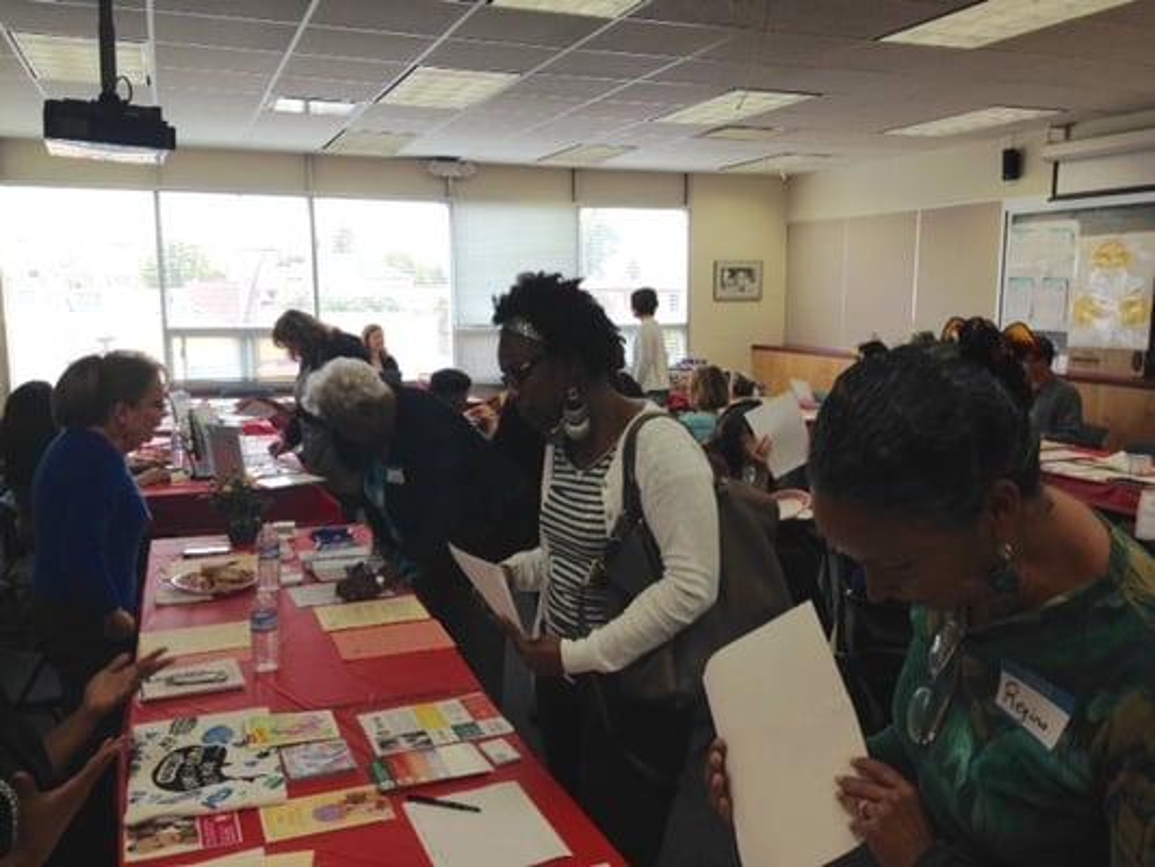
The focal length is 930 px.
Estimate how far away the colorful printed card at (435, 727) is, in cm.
173.5
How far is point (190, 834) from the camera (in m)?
1.37
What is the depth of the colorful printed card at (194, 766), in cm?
156.3
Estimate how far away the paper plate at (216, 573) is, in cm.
266.8
